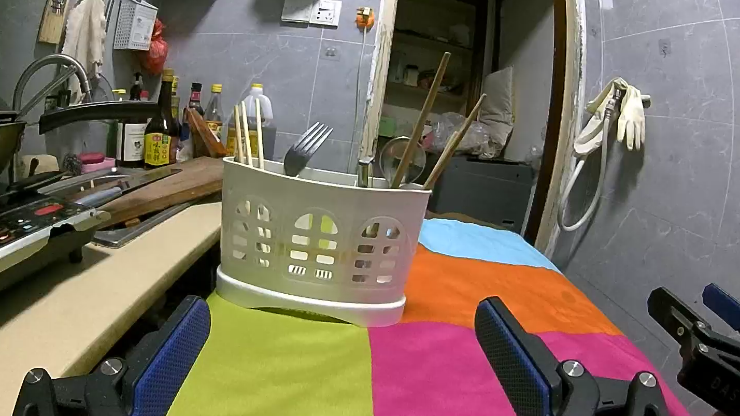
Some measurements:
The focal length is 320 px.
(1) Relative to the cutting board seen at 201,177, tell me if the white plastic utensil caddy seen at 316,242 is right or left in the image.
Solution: right
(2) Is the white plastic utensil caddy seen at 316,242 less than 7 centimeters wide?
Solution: no
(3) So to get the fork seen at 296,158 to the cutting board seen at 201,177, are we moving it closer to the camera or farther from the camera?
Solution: farther
